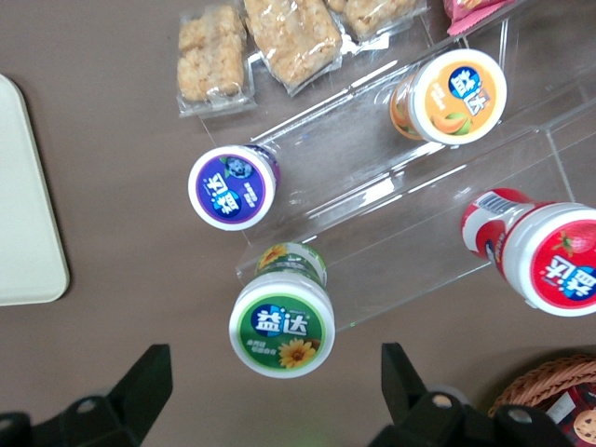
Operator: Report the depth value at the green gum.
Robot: 7.2 inches
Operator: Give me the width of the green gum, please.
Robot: 2.0 inches
